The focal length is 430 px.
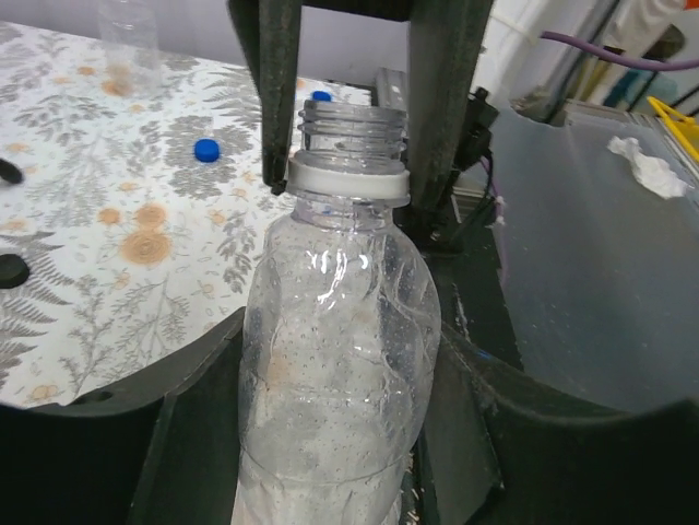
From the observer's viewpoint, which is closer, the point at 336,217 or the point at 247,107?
the point at 336,217

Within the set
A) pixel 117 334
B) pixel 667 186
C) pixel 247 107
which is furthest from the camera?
pixel 667 186

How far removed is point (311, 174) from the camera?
101mm

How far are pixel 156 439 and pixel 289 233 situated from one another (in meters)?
0.058

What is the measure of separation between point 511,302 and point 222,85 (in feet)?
1.585

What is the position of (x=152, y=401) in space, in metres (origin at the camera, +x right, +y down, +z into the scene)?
(-0.030, 0.022, 0.068)

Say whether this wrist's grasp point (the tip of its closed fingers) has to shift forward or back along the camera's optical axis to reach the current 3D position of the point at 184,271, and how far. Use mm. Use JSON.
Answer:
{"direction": "forward", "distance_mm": 255}

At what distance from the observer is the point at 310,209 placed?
0.105 m

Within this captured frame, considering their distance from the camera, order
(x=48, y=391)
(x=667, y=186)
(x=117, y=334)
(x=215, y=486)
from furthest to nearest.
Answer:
1. (x=667, y=186)
2. (x=117, y=334)
3. (x=48, y=391)
4. (x=215, y=486)

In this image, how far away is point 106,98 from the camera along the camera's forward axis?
0.538m

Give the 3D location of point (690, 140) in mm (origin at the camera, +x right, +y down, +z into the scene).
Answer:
(672, -241, 812)

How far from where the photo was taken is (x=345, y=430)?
102mm

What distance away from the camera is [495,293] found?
467 mm

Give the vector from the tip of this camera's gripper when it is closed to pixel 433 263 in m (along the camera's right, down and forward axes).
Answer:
(0.104, -0.022, 0.328)

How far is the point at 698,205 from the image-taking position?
26.44 inches

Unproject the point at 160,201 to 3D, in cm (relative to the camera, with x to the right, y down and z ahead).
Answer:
(-19.2, -6.8, 45.2)

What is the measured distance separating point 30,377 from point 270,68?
0.344 m

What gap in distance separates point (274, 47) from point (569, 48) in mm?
745

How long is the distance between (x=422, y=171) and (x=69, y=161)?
0.487 meters

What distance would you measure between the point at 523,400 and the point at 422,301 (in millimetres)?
43

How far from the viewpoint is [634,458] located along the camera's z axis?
0.039 metres

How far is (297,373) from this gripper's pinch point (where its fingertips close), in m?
0.049

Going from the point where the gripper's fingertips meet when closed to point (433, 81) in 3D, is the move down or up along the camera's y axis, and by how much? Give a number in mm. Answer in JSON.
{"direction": "up", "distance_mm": 62}

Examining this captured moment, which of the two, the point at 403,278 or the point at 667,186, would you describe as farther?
the point at 667,186

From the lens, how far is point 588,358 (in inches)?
17.36

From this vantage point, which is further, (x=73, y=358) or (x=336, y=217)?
(x=73, y=358)

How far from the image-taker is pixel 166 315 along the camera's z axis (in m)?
0.374
